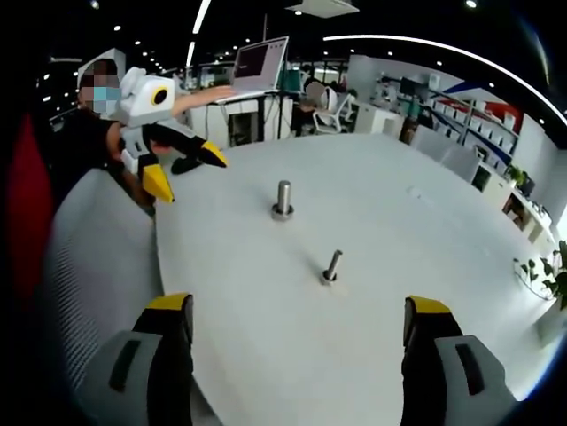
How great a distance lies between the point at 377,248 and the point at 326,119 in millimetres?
2210

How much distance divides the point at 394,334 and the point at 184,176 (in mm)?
526

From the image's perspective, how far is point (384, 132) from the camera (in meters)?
3.19

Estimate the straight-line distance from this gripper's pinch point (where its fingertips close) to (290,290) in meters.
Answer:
0.10

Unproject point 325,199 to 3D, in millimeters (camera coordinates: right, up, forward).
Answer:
(68, 35, 374)

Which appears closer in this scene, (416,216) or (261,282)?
(261,282)

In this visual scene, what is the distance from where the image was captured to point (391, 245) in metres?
0.29

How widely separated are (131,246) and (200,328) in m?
0.17

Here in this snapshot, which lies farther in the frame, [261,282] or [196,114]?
[196,114]

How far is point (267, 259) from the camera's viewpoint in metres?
0.25

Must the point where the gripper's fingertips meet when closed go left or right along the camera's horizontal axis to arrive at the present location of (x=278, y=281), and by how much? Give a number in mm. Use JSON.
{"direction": "left", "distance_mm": 21}

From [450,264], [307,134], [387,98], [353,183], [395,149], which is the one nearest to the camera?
[450,264]

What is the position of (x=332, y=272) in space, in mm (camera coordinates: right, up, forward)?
(48, -66, 212)

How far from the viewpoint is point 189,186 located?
1.238 ft

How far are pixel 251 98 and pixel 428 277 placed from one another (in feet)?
2.35

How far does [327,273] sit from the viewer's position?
0.22m

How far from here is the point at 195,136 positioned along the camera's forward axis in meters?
0.22

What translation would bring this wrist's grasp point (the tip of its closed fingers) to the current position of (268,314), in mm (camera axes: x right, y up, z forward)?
(-30, -50, 67)

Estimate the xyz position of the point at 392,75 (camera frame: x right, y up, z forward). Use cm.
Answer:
(247.1, 347.2, 315.7)

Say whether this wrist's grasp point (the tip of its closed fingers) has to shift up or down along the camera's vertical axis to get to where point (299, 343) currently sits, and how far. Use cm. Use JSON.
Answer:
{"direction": "down", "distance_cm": 7.3}

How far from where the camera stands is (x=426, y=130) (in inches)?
31.52

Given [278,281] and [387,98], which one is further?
[387,98]

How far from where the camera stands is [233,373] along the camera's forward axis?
5.29 inches

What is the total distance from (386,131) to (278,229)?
3.93 metres

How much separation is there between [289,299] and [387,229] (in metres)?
0.22

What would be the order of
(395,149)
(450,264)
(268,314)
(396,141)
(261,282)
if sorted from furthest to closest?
(396,141), (395,149), (450,264), (261,282), (268,314)

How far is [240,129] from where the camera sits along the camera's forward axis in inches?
95.69
